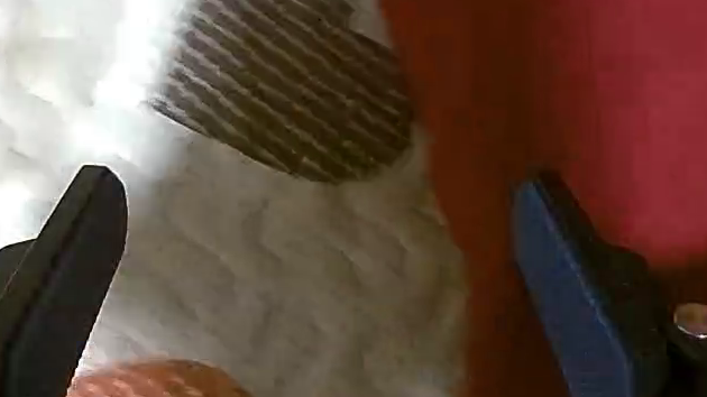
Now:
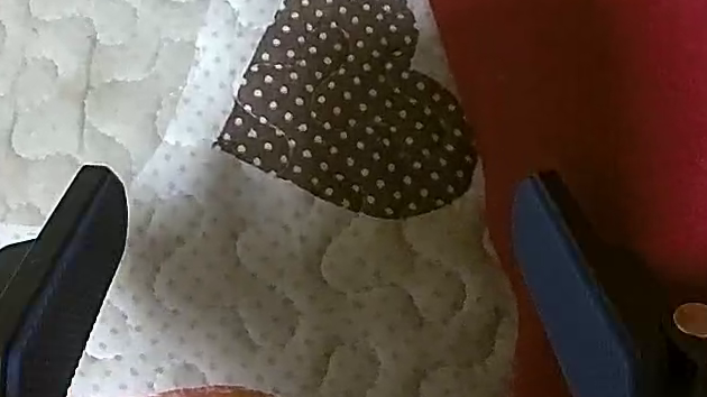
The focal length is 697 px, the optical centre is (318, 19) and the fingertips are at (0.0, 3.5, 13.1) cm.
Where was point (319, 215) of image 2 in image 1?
[255, 178]
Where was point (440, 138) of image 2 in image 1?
[379, 100]
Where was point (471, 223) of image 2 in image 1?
[414, 188]
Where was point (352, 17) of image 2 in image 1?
out of view
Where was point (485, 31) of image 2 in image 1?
out of view
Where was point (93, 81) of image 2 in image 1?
[22, 40]
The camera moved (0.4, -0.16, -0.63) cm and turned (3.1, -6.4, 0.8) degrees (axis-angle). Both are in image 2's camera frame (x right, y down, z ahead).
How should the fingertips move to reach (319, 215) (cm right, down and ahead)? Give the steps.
In image 1: (255, 178)
Lens distortion: small
Corrected for the turn = (255, 178) rotated by (-3.1, 6.4, -0.8) degrees = (335, 218)
Disparity in x = 335 - 319 = 16 px
Pixels from centre = 335 - 318 = 17 px
Depth = (focal length * move right - pixels from centre * move ahead) / disparity = (697 * 0.4 - 17 * (-0.63)) / 16 = (278.8 - (-10.71)) / 16 = 289.51 / 16 = 18.1 cm
Right of the camera = (x - centre x) * depth / focal length = (319 - 318) * 18.1 / 697 = 0.0 cm
Down from the camera = (y - centre y) * depth / focal length = (215 - 19) * 18.1 / 697 = 5.1 cm
From the fingertips = (right, down, depth) - fingertips = (0.0, 5.1, 18.1) - (0.0, 3.5, 13.1) = (0.0, 1.6, 5.0) cm
Would closing now pinch that exact spot? no
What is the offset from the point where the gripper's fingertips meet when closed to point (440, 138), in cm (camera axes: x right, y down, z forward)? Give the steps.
In image 1: (379, 100)
Lens distortion: too large to triangulate
Depth ~ 19.4 cm
Right of the camera = (x - centre x) * depth / focal length = (440 - 318) * 19.4 / 697 = 3.4 cm
Down from the camera = (y - centre y) * depth / focal length = (138 - 19) * 19.4 / 697 = 3.3 cm
From the fingertips = (right, down, depth) - fingertips = (3.4, 3.3, 19.4) - (0.0, 3.5, 13.1) = (3.4, -0.2, 6.3) cm
Would closing now pinch that exact spot? no
